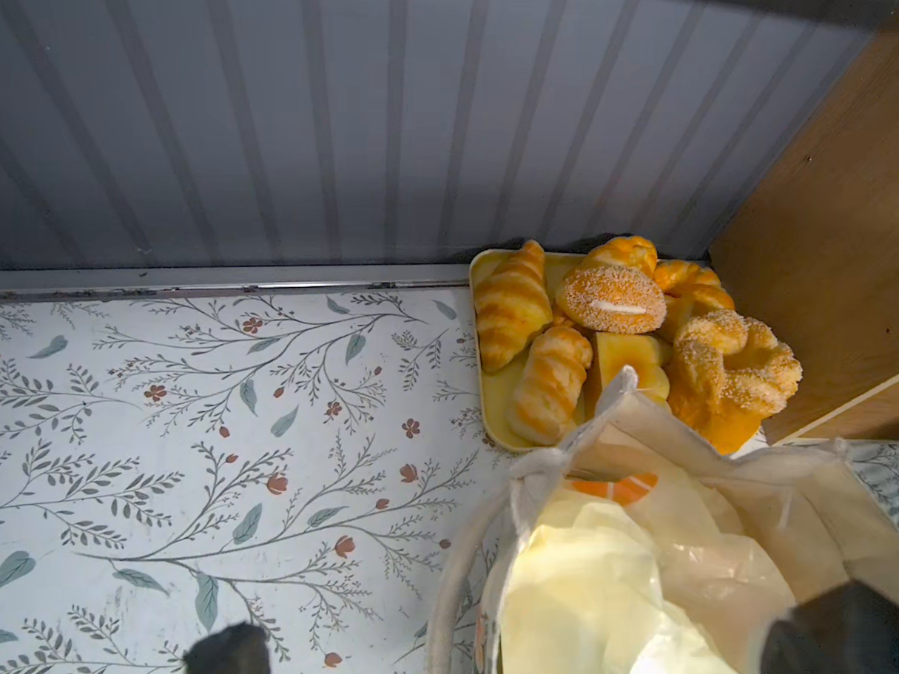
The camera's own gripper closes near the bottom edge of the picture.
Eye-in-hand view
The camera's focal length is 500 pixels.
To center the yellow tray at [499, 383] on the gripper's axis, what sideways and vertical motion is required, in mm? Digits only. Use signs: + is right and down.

[-7, 144]

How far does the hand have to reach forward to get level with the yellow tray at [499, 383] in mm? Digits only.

368

